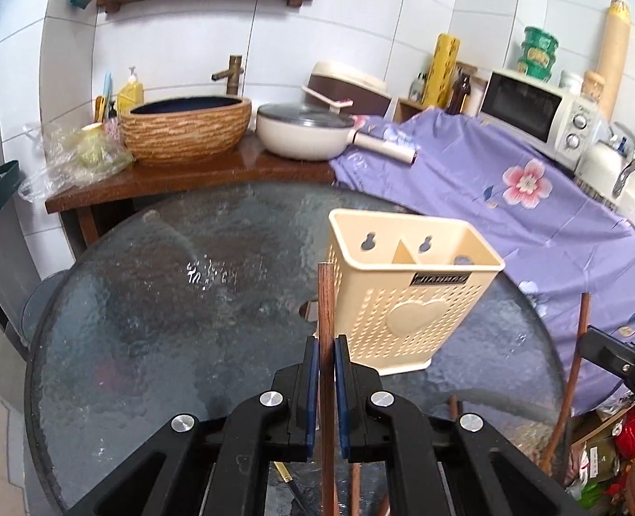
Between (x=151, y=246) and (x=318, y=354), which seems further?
(x=151, y=246)

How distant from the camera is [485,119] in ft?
2.808

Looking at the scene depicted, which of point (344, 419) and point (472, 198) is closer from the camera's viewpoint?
point (344, 419)

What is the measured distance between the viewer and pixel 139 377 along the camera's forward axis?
237mm

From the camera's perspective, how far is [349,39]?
0.909m

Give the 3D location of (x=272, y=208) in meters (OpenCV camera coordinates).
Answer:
(-0.086, -0.095, 0.542)

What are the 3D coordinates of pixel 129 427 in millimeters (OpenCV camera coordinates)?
(-180, 157, 192)

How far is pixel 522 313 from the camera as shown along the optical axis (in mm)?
400

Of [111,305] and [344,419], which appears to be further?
[111,305]

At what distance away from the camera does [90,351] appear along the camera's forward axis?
0.787ft

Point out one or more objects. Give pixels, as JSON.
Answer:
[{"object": "round glass counter", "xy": [165, 329]}]

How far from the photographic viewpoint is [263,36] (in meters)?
0.808

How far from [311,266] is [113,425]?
1.092 feet

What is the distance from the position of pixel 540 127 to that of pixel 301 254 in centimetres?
88.4

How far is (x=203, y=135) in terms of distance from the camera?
1.991 ft

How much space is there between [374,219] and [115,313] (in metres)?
0.323

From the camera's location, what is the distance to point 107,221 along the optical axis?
2.126 feet

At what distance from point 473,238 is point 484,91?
984 millimetres
